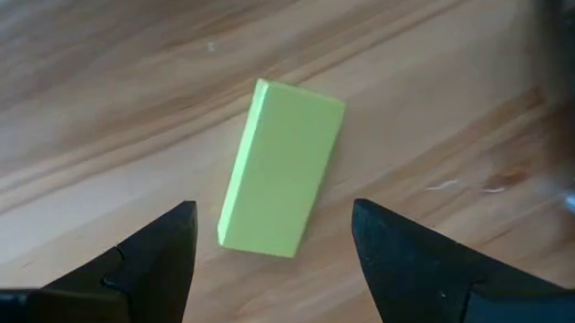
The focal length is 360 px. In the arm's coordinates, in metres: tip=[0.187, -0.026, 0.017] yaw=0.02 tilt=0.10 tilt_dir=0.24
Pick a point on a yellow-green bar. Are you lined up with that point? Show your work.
Yellow-green bar: at (281, 167)
Where the gripper would land: (266, 178)
Error right in the image ≈ 0.006 m
Error up in the image ≈ 0.005 m
Image right, in the arm's axes = (cos(yaw), sin(yaw)) = (cos(0.02), sin(0.02)) = (1.000, 0.020)
Image up, in the arm's axes = (-sin(yaw), cos(yaw)) = (-0.020, 1.000)
Move = error right * image right + error up * image up = 0.006 * (1.000, 0.020) + 0.005 * (-0.020, 1.000) = (0.006, 0.005) m
Target = tip + move = (0.187, -0.026) + (0.006, 0.005) = (0.193, -0.021) m
Distance to move = sqrt(0.006^2 + 0.005^2) = 0.008 m
Lined up (within 0.02 m)? 0.008 < 0.02, so yes
